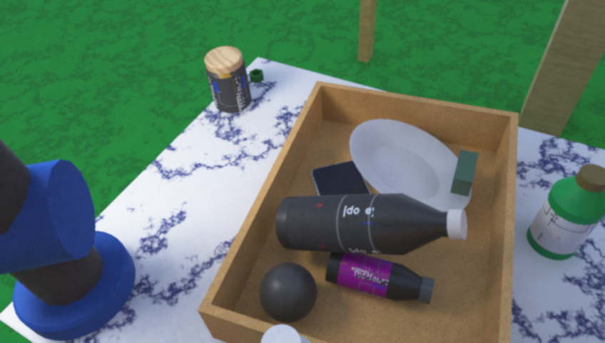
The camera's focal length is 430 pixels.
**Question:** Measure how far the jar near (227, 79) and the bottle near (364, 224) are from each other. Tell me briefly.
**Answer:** Approximately 0.375 metres.

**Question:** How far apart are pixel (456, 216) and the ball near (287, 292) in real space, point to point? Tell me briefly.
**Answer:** Close to 0.191 metres.

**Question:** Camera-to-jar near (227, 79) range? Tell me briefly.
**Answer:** 0.706 metres.

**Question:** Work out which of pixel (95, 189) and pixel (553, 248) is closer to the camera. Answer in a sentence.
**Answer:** Pixel (553, 248) is closer.

